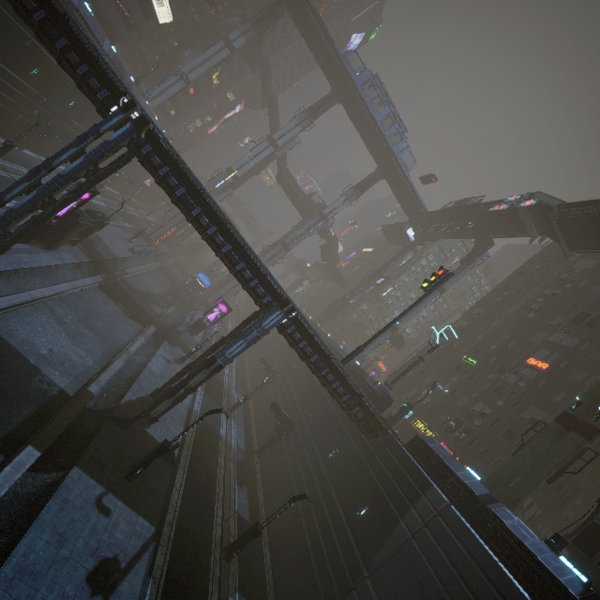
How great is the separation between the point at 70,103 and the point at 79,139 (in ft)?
78.3

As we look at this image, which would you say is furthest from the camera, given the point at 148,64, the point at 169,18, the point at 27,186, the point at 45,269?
the point at 148,64

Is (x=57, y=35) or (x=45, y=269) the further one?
(x=45, y=269)

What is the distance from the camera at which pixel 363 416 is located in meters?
22.5

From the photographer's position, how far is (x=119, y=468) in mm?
15031

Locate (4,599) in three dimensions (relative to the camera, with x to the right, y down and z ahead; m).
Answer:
(-8.46, 8.56, 8.58)

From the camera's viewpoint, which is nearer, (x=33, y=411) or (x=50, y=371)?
(x=33, y=411)

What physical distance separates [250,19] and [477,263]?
5710cm

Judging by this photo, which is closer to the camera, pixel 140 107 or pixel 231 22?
pixel 140 107

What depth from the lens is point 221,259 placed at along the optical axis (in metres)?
19.0

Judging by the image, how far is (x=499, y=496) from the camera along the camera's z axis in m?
19.2

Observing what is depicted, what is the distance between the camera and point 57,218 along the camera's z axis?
21234mm

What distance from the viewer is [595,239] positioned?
92.1 feet

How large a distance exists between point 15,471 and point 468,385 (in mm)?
39284

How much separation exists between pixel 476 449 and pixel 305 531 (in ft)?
62.8

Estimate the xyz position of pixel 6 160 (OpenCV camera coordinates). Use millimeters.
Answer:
(-26574, -12588, 27125)

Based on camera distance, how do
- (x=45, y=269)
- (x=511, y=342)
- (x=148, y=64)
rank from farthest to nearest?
1. (x=148, y=64)
2. (x=511, y=342)
3. (x=45, y=269)

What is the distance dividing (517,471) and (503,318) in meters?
26.6

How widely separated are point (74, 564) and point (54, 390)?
8969 mm

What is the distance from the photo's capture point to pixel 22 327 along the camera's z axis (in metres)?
17.3

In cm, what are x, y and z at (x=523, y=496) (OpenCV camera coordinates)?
(1383, 1215, 1856)

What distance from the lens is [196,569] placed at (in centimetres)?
1486

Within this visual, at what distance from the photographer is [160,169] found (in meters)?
16.8
